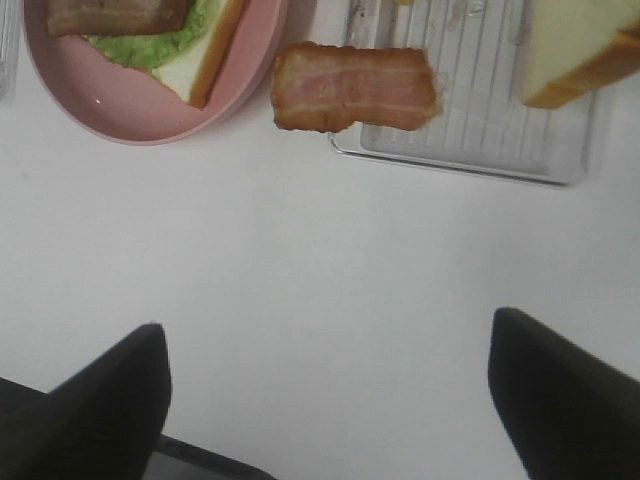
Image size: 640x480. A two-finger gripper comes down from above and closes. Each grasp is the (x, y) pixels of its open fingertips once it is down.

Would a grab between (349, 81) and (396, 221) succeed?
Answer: No

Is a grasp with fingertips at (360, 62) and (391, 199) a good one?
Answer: No

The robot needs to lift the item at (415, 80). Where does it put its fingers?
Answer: [[296, 164], [336, 16]]

